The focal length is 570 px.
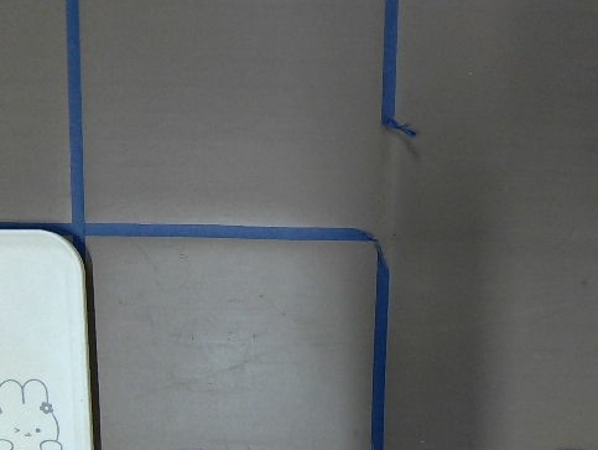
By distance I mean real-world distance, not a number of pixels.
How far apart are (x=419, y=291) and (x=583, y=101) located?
0.192 m

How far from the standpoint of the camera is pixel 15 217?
46.8 cm

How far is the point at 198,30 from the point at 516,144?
25.6 centimetres

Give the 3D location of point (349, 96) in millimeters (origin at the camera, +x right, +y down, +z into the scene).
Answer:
(39, -98, 441)

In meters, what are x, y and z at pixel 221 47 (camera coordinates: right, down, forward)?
(-0.058, -0.133, 0.447)

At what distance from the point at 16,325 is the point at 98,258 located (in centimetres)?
8.6

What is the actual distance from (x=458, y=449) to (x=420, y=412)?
0.045 meters

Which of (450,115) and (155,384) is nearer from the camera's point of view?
(450,115)

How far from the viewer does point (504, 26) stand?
42.9 centimetres

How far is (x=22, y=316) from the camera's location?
47.1 centimetres

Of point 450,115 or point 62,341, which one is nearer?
point 450,115

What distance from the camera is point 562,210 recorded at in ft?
1.425

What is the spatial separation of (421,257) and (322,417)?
0.502ft

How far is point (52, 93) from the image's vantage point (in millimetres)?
459

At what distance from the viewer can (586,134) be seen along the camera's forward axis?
429mm

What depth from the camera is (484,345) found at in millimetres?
446

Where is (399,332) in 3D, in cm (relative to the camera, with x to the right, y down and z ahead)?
(8.0, 8.6, 45.1)

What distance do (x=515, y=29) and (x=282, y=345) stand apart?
0.301 m

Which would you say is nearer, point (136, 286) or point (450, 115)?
point (450, 115)

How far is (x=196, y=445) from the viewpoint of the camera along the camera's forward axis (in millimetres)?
470

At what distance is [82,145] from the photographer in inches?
18.11
